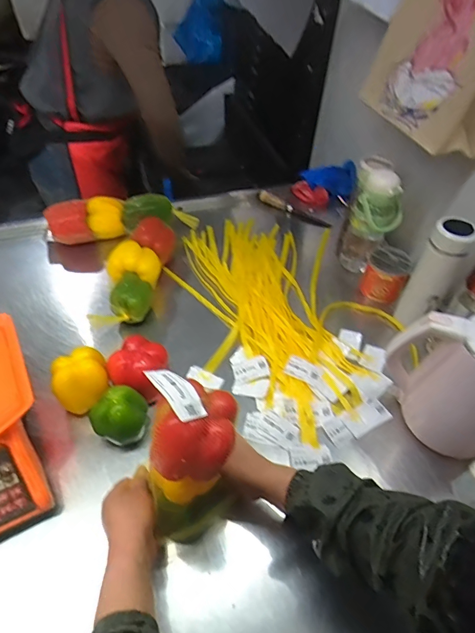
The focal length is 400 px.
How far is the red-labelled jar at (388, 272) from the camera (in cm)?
84.5
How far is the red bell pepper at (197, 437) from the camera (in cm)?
41.0
